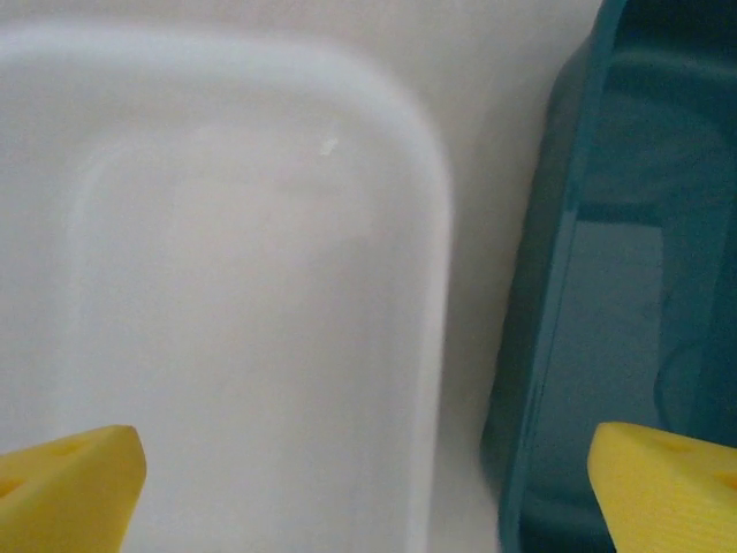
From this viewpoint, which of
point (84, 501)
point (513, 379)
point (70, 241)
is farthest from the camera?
point (70, 241)

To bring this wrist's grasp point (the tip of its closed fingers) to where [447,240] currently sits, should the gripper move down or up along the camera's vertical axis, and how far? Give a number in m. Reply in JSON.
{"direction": "up", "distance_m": 0.052}

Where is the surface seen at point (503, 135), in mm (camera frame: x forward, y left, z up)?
(199, -63, 63)

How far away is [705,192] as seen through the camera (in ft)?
0.663

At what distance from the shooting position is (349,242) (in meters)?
0.199

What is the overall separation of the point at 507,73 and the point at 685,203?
10.0cm

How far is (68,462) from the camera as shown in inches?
2.88

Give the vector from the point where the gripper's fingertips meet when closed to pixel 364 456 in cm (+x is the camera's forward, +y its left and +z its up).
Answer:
(11.0, 0.0, -4.5)

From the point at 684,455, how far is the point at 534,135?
0.158 meters

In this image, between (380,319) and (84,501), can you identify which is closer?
(84,501)

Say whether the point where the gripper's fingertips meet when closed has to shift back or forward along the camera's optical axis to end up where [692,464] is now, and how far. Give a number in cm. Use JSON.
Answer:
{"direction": "back", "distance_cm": 2.2}

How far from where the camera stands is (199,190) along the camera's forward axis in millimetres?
196

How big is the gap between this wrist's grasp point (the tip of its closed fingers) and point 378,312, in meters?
0.109

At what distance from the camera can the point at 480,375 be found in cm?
20.3

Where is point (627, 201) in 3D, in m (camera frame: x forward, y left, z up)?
(0.201, -0.119, 0.035)

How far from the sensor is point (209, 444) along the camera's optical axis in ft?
0.657

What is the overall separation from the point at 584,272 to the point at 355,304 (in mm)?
104

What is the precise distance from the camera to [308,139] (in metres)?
0.196

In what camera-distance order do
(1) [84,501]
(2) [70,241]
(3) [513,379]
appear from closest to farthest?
(1) [84,501]
(3) [513,379]
(2) [70,241]

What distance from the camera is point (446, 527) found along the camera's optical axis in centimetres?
20.5

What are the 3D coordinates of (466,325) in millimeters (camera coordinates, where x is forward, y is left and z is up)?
(202, -47, -21)

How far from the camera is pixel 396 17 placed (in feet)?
0.641

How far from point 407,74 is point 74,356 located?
0.191 meters

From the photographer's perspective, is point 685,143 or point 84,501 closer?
point 84,501

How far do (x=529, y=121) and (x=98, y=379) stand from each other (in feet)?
0.727

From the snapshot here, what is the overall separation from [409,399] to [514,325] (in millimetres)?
56

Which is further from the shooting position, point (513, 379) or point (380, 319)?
point (380, 319)
